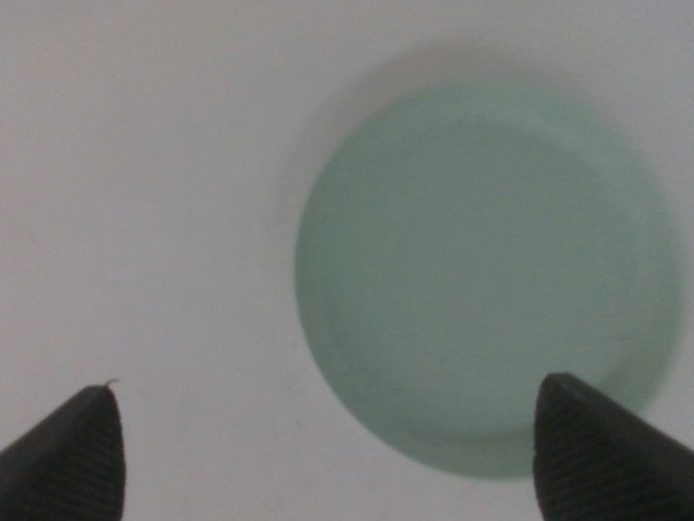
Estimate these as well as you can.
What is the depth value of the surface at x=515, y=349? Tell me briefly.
I'd estimate 0.326m.

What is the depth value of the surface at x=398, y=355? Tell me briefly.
I'd estimate 0.318m.

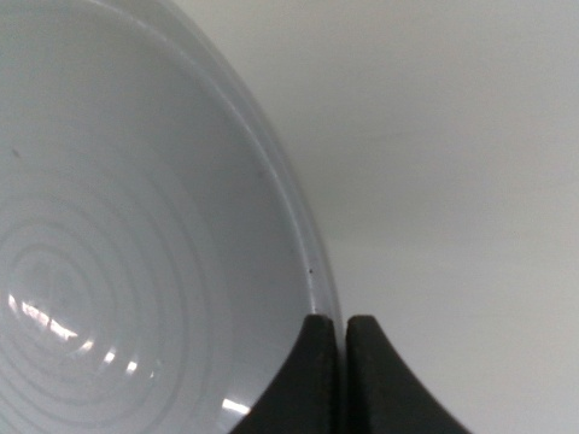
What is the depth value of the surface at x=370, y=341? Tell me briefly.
I'd estimate 0.102m.

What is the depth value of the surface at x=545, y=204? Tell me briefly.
I'd estimate 0.220m.

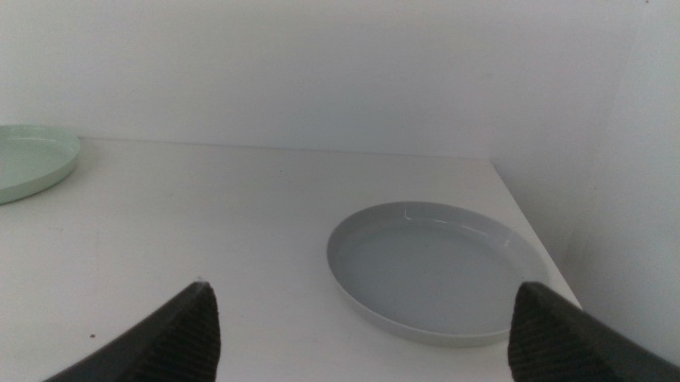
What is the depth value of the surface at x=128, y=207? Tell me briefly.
I'd estimate 0.475m.

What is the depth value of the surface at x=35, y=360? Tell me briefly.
I'd estimate 0.308m.

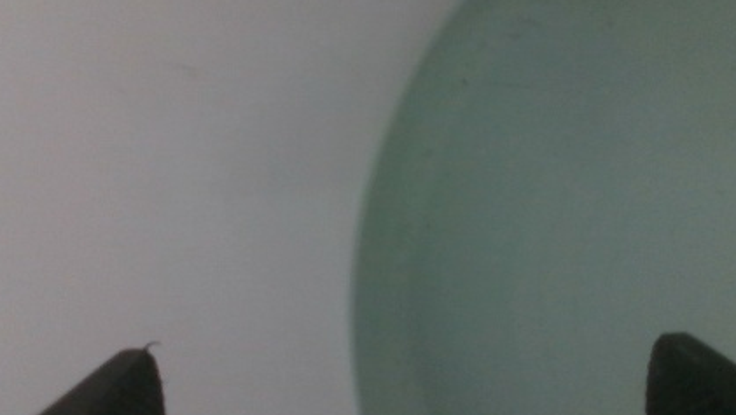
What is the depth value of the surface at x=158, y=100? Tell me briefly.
I'd estimate 0.174m.

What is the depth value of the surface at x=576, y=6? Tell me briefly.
I'd estimate 0.181m.

